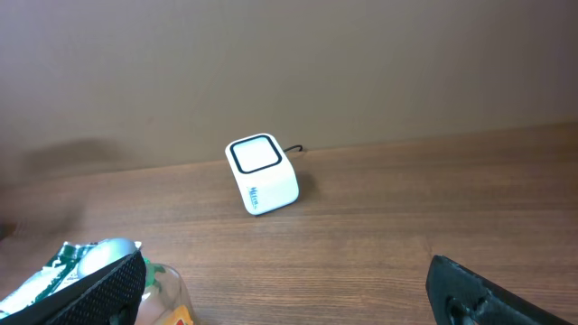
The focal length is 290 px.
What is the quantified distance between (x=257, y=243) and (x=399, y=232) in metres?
0.184

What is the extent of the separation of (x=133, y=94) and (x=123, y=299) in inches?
26.14

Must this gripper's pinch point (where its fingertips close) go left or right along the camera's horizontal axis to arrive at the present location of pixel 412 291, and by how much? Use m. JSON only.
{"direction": "right", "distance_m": 0.124}

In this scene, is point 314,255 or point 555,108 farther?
point 555,108

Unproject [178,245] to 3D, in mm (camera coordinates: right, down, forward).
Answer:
(-157, 122, 426)

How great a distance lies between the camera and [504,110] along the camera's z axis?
535 mm

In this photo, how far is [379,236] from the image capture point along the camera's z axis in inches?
14.30

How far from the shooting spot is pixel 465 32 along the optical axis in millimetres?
487

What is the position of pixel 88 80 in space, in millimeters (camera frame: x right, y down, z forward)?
(-444, -181, 651)

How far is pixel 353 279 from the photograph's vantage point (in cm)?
31.3

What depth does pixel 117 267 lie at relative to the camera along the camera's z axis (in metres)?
0.080

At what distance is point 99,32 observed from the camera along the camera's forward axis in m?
0.593

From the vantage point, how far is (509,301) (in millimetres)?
64

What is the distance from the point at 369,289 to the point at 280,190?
201 mm

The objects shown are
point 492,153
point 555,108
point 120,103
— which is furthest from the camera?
point 120,103

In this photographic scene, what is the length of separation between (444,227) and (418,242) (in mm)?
44

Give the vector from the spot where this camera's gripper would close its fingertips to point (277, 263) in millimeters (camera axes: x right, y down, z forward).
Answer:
(-10, 89, 261)

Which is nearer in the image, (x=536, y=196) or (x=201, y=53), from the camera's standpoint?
(x=536, y=196)

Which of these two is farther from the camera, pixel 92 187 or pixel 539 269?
pixel 92 187

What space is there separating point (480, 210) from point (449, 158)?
0.149 metres

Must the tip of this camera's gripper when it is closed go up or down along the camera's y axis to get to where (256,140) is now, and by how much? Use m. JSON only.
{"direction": "up", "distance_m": 0.072}

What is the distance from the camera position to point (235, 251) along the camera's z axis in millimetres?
391

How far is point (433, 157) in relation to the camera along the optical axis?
0.507 m

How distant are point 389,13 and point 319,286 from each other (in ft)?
1.468

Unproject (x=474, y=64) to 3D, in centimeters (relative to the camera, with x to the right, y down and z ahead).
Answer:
(32.9, -17.0, 50.7)

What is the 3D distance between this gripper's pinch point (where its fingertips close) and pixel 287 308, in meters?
0.232

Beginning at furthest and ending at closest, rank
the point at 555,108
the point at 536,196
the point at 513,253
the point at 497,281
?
the point at 555,108
the point at 536,196
the point at 513,253
the point at 497,281
